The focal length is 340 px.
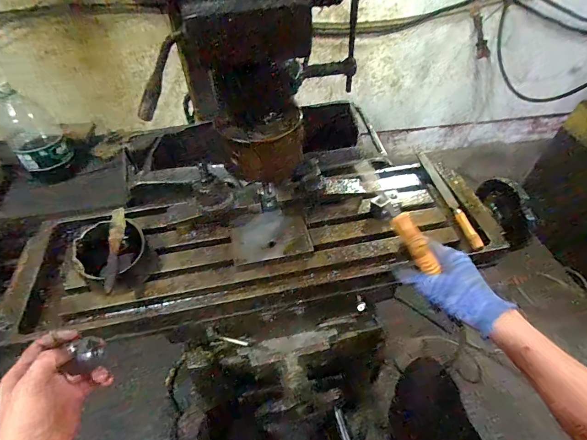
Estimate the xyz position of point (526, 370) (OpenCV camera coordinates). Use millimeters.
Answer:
(245, 158, 352)

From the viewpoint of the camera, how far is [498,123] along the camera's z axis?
201.3cm

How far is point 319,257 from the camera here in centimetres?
55.3

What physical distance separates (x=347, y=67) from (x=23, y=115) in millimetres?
1332

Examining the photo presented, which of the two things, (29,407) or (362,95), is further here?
(362,95)

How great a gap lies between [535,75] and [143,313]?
229.3 centimetres

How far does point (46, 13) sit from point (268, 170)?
1.50 metres

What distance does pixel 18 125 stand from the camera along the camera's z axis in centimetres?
122.9

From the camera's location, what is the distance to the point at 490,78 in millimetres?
1744

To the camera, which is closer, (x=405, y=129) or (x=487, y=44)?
(x=487, y=44)

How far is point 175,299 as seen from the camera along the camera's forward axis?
20.61 inches

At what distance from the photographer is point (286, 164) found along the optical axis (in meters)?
0.59

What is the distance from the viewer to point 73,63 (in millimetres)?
1502

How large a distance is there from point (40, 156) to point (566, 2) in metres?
2.55

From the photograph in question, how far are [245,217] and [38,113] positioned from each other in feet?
3.84

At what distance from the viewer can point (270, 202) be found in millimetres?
593

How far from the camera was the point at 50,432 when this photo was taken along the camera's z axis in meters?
0.31

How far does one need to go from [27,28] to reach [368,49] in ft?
4.83

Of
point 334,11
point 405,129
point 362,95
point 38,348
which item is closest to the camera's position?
point 38,348

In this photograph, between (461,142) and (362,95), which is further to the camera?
(461,142)

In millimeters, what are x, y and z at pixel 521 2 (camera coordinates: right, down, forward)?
(1087, -1038, 1595)

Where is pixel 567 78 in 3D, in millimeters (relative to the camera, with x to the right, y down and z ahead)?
(1478, -766, 1804)

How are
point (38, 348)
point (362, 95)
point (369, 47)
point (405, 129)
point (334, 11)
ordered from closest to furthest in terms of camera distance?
point (38, 348) → point (334, 11) → point (369, 47) → point (362, 95) → point (405, 129)
